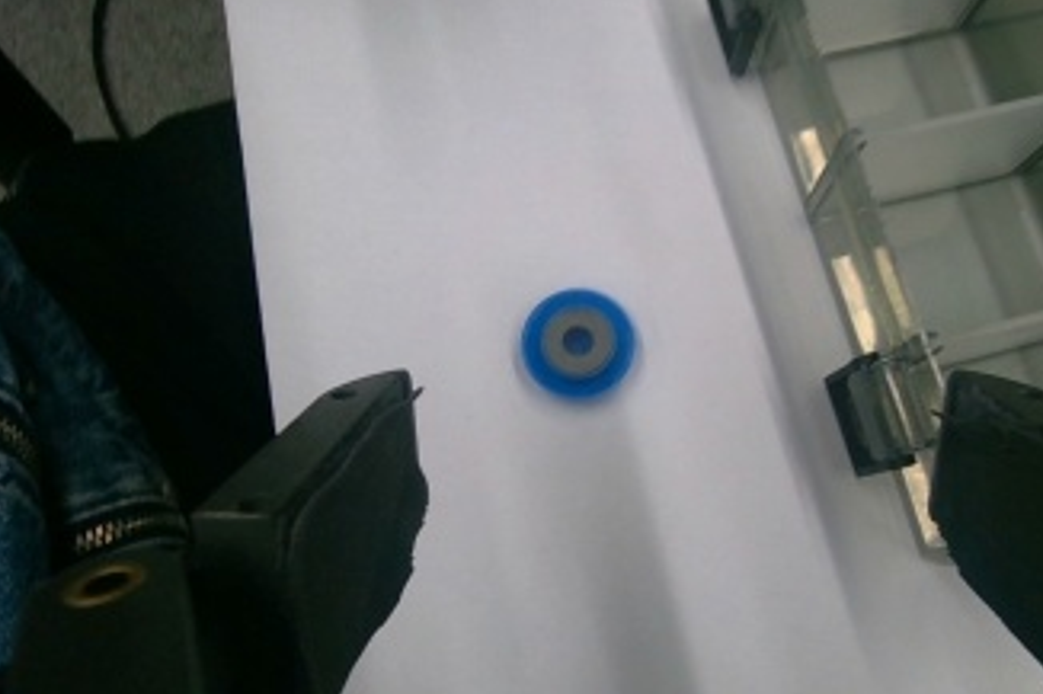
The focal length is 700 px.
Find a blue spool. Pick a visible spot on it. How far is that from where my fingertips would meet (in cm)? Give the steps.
Where the fingertips would meet: pixel (668, 405), depth ≈ 11.2 cm
Blue spool: pixel (577, 343), depth ≈ 17.9 cm
Ahead = object depth − fingertip depth = 17.9 − 11.2 = 6.7 cm
Right of the fingertips ≈ -1.8 cm
Down from the fingertips ≈ -1.2 cm
Distance = √(ahead² + right² + down²) = √(6.7² + (-1.8)² + (-1.2)²) = 7.0 cm
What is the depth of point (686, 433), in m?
0.181
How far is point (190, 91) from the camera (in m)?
1.024
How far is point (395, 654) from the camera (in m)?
0.167
